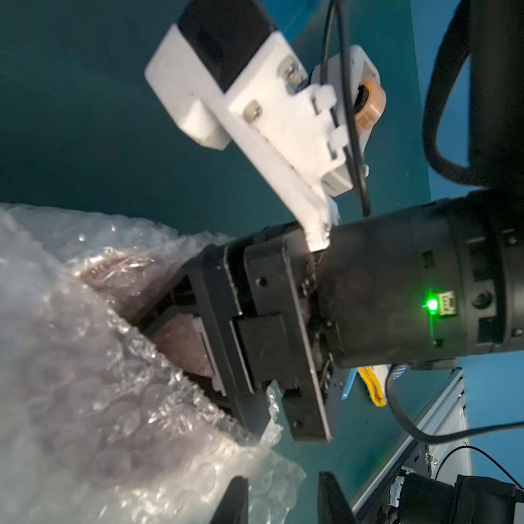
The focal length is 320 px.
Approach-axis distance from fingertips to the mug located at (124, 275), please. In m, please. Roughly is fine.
0.05

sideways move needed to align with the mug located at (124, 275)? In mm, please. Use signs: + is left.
64

